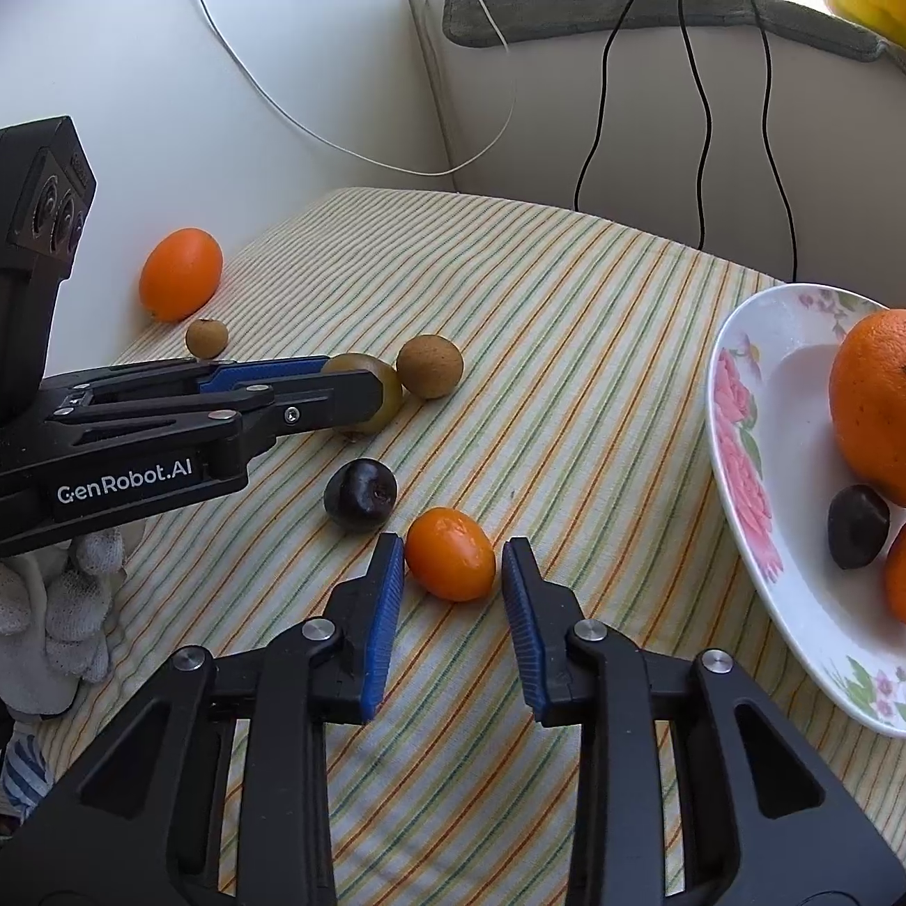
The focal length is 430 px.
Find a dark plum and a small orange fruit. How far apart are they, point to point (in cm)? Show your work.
Dark plum: at (360, 495), depth: about 13.0 cm
Small orange fruit: at (449, 563), depth: about 11.1 cm
Offset across the image: about 3.2 cm
Depth offset = 13.0 - 11.1 = 1.9 cm
Straight-line distance = sqrt(offset across the image^2 + depth offset^2) = sqrt(3.2^2 + 1.9^2) = 3.7 cm
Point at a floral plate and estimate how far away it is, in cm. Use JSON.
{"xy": [787, 607], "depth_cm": 7.1}
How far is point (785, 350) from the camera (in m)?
0.124
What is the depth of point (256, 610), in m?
0.127
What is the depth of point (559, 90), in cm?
28.8
